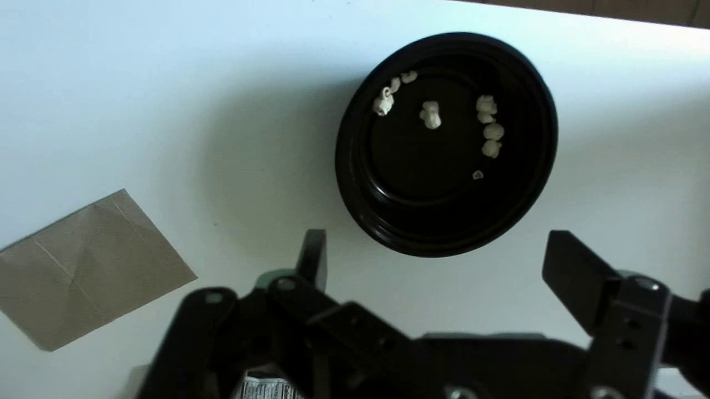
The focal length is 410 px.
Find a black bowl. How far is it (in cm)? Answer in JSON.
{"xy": [432, 212], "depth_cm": 38.4}
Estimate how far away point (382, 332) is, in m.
0.088
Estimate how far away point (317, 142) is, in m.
0.351
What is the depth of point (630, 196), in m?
0.424
